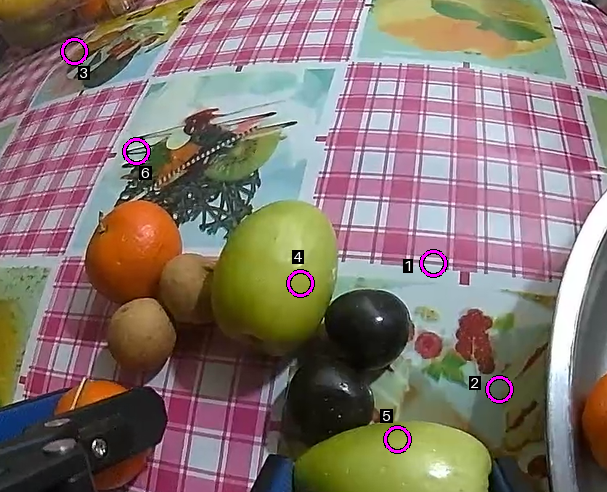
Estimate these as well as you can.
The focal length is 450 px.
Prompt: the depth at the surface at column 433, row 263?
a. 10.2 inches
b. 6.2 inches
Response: b

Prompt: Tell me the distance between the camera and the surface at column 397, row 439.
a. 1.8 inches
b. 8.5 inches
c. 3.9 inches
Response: c

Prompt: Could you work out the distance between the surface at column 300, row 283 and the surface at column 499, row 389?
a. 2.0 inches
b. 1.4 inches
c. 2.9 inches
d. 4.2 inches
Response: c

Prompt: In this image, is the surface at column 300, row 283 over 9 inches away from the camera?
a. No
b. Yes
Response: a

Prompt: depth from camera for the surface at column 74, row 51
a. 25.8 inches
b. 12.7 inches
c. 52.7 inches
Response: b

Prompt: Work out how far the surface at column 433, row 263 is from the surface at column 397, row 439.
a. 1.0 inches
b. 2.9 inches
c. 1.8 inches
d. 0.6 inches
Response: b

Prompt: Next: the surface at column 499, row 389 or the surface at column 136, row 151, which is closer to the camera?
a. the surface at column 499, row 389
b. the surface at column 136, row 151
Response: a

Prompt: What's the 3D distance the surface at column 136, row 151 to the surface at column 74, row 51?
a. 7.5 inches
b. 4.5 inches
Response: a

